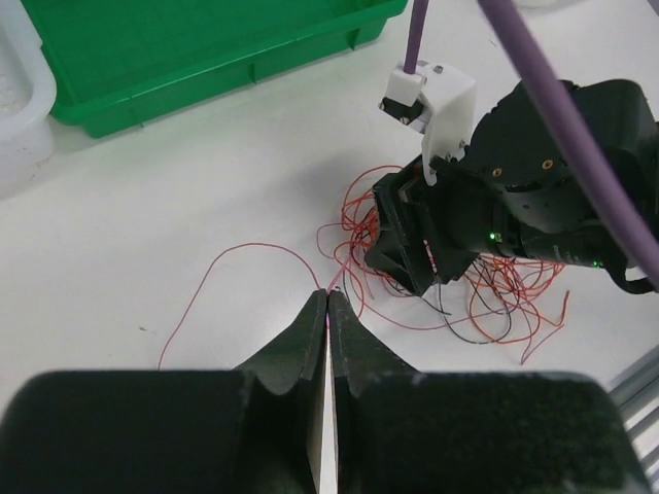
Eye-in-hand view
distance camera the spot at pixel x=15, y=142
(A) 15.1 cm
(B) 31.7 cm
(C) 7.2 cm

(B) 31.7 cm

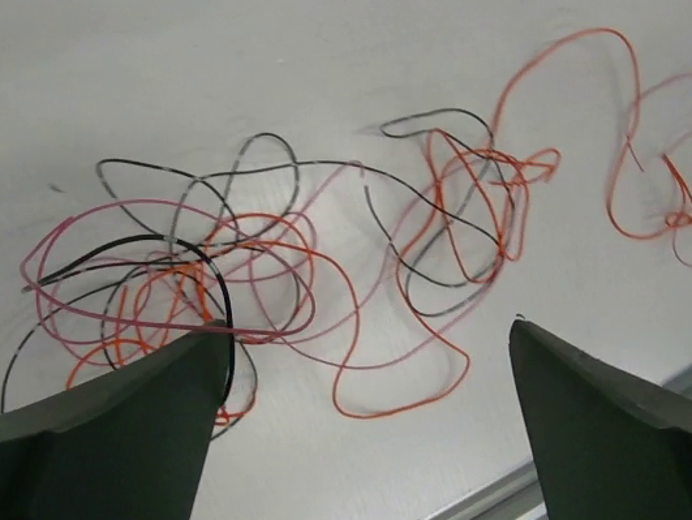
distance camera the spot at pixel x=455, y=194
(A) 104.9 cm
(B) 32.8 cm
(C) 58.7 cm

(B) 32.8 cm

